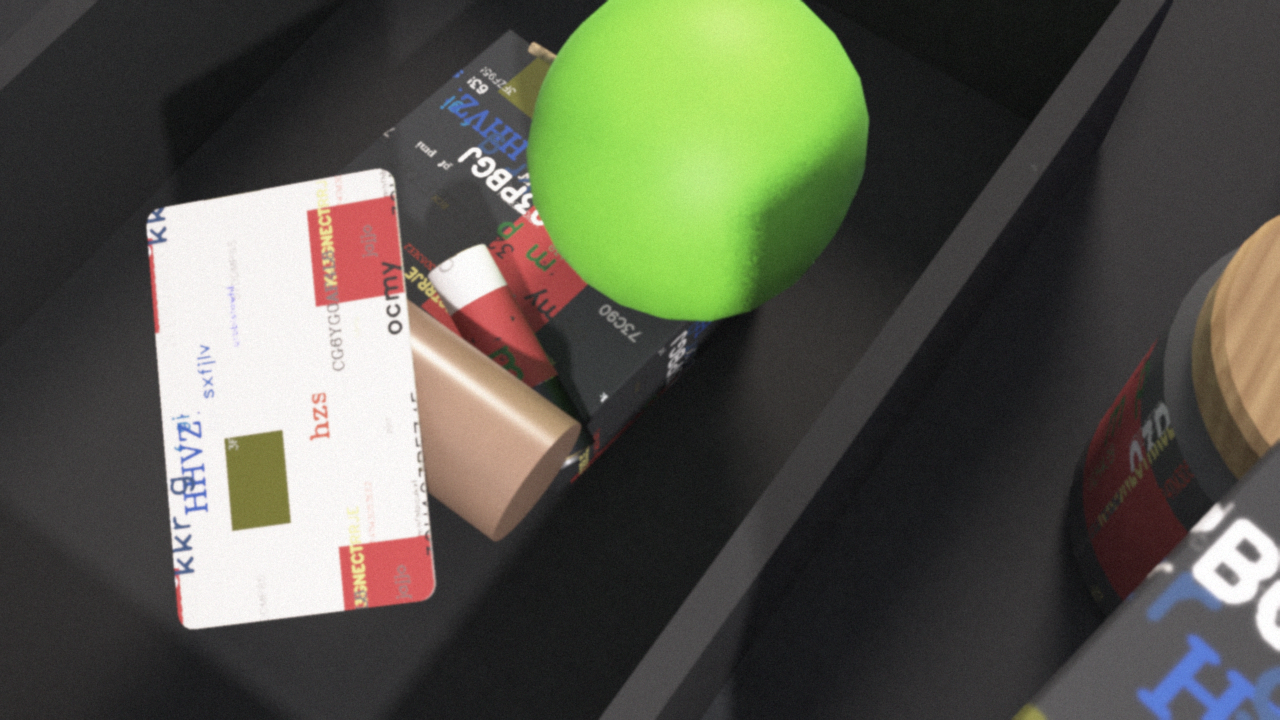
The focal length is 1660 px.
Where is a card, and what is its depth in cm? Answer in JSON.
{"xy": [289, 402], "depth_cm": 33.0}
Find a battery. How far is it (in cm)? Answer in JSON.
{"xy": [501, 329], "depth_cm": 35.6}
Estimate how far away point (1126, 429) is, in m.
0.352
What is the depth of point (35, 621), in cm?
37.8
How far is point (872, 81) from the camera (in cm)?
45.1
